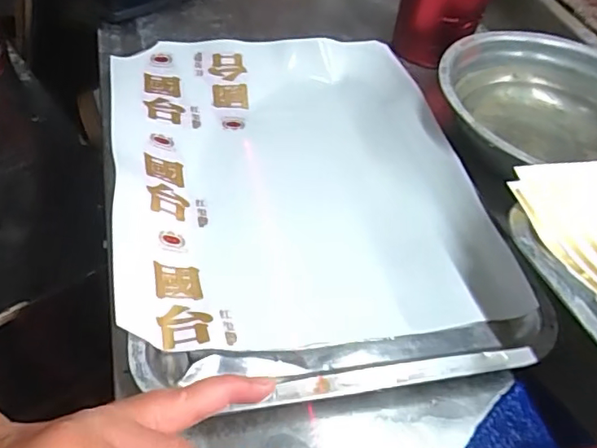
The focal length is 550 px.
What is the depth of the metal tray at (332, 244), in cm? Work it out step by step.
Endpoints: (113, 310), (551, 310)
Physical size ~ 32.3 cm
Size in the image = 551 - 113 = 438 px
Depth = focal length * physical size / size in the image = 550 * 32.3 / 438 = 40.6 cm
